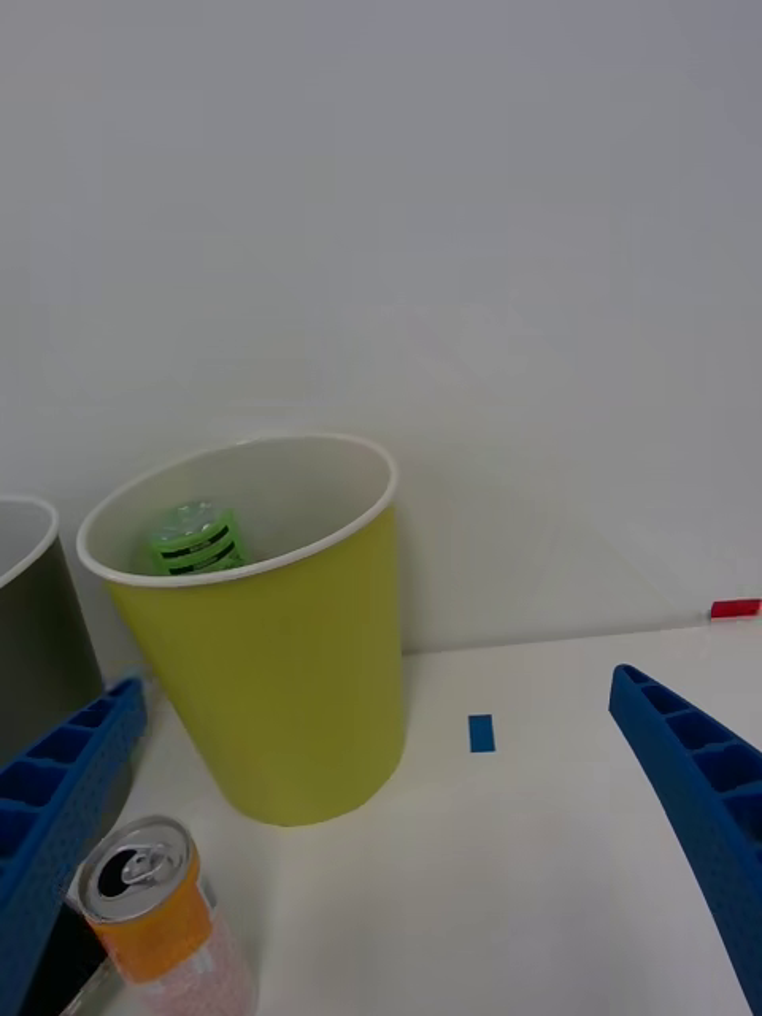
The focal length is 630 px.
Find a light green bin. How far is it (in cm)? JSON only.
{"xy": [294, 699], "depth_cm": 37.8}
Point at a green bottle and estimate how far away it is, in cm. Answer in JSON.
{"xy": [196, 537], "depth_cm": 43.9}
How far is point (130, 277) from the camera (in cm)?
43.9
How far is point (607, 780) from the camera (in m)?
0.436
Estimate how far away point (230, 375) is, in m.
0.468
